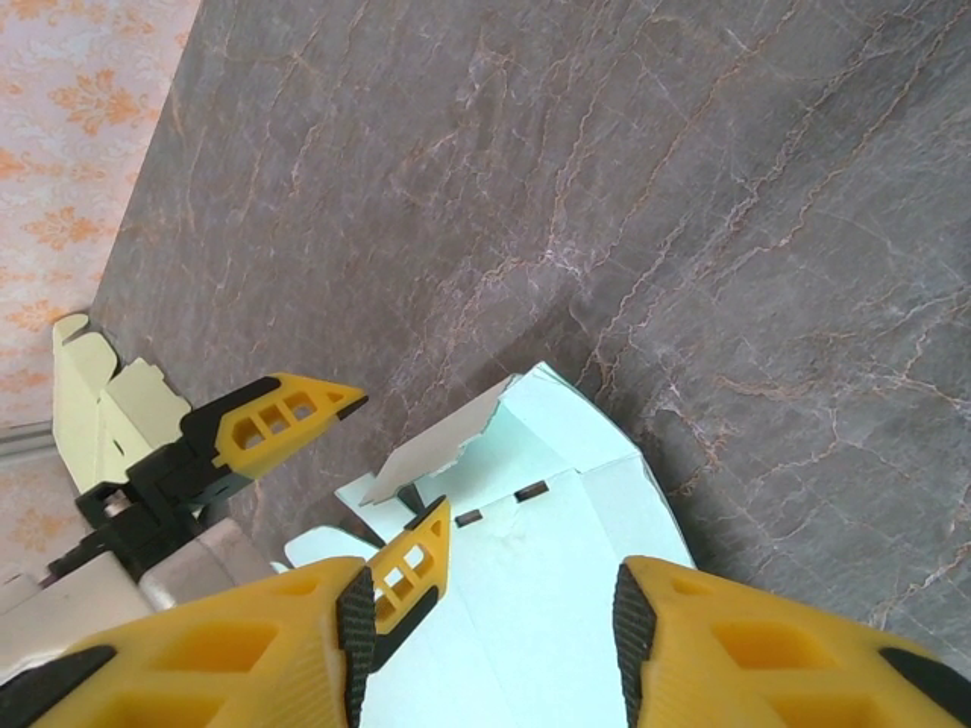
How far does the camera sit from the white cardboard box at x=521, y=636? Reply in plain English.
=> Close to 272 millimetres.
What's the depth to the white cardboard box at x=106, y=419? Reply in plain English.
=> The white cardboard box at x=106, y=419 sits about 505 millimetres away.
